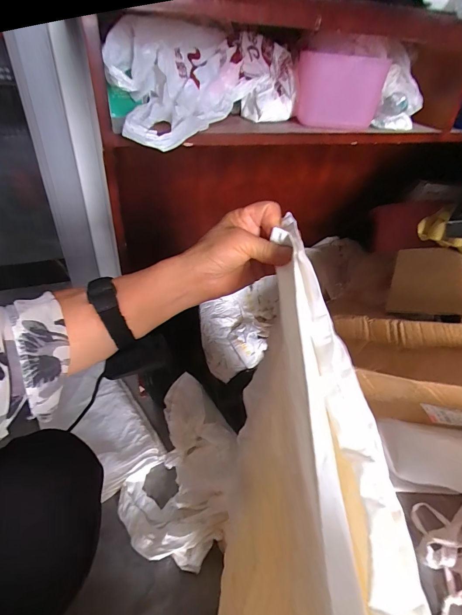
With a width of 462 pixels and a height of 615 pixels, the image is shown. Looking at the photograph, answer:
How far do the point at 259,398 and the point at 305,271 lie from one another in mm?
220

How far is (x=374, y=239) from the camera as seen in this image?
1.029 metres

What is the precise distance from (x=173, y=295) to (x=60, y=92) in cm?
63.1

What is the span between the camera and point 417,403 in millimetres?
559

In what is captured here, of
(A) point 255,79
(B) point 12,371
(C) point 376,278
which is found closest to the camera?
(B) point 12,371

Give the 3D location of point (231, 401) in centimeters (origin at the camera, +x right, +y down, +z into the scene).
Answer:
(0.0, 21.1, 76.5)

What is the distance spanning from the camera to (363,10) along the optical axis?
40.8 centimetres

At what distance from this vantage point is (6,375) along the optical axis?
28.3 centimetres

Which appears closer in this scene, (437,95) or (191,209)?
(437,95)

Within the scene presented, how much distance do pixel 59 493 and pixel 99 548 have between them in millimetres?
352

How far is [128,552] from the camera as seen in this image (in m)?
0.593

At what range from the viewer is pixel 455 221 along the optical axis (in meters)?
0.609

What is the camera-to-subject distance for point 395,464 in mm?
674

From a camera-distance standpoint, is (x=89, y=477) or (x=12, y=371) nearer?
(x=12, y=371)

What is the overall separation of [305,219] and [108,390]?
0.810 meters

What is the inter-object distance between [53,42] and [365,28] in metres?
0.478

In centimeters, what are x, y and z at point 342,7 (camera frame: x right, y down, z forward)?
(13.4, -36.0, 40.7)

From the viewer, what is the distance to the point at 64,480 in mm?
346

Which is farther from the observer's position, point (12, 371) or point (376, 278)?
point (376, 278)

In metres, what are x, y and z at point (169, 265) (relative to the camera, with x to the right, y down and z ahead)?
(-0.062, -0.042, 0.342)

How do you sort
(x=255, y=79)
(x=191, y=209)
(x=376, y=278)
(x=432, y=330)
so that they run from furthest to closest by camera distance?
(x=191, y=209) → (x=376, y=278) → (x=255, y=79) → (x=432, y=330)

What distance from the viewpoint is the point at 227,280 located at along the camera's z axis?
0.358 m

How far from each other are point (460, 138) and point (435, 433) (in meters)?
0.533
